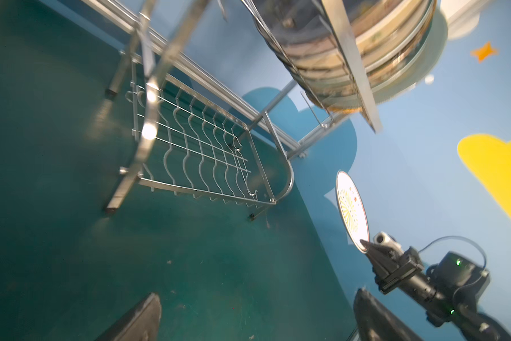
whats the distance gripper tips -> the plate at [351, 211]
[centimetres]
40.2 centimeters.
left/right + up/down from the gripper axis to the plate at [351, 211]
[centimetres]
Right by 21.5 centimeters; down by 16.1 centimeters.
